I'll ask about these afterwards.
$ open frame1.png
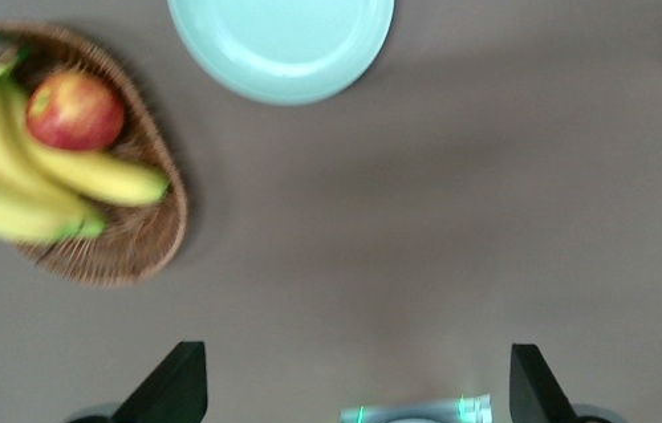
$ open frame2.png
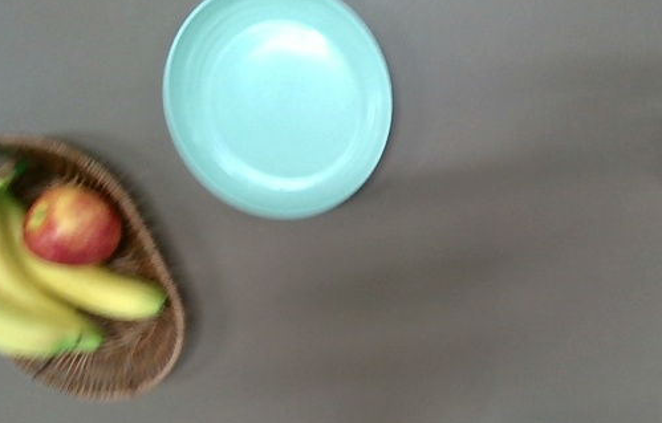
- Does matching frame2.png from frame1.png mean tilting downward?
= no
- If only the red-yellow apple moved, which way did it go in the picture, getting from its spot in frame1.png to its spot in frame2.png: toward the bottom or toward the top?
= toward the bottom
